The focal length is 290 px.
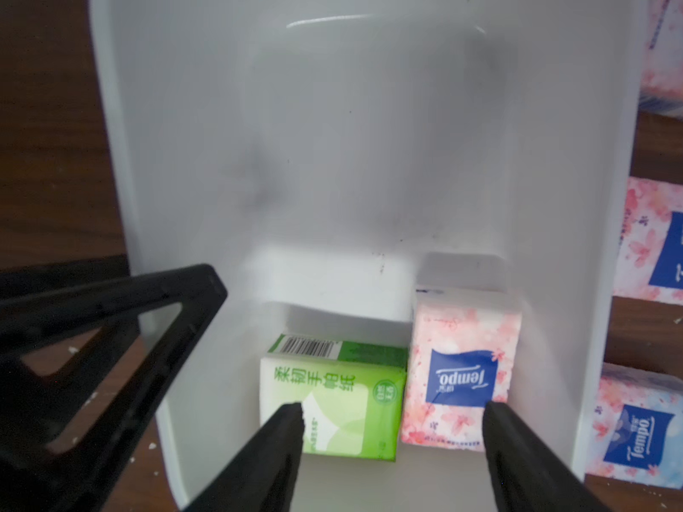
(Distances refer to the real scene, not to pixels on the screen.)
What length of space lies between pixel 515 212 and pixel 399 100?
0.265 ft

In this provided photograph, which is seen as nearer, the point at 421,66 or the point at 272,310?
the point at 421,66

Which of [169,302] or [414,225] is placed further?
[414,225]

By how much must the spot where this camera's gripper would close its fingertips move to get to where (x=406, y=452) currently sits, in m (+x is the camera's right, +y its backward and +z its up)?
(0.020, -0.060, -0.048)

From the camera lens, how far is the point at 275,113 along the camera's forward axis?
0.517 ft

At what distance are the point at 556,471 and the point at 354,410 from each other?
0.098m

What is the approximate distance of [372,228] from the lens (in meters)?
0.159

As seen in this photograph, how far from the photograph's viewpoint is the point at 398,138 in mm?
150

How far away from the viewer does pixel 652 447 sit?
0.131 m

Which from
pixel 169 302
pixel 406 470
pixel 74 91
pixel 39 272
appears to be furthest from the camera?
pixel 74 91

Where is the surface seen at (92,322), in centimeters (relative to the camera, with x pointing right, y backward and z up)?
(-6.9, -8.9, -1.7)

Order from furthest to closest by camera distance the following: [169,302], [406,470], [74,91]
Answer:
1. [74,91]
2. [406,470]
3. [169,302]

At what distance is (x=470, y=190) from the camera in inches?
5.79

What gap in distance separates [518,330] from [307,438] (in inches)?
4.65

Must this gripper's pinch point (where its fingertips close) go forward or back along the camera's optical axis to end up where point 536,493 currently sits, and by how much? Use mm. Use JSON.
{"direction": "back", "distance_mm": 34}

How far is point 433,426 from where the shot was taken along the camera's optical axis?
0.140 m

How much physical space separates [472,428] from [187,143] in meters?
0.182

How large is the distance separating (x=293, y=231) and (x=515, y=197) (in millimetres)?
120

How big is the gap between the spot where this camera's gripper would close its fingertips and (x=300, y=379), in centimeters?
6.5

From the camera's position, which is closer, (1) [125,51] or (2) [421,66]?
(1) [125,51]

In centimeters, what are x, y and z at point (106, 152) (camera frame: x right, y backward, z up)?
(-13.3, -18.1, 5.5)

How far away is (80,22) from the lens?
17.3 cm

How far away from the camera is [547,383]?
0.381 ft

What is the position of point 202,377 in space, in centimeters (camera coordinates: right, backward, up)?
(-6.3, -14.0, -5.2)

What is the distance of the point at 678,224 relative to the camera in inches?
4.49

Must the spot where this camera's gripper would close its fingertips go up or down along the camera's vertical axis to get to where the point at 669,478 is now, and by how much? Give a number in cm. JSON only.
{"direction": "down", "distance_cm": 6.0}
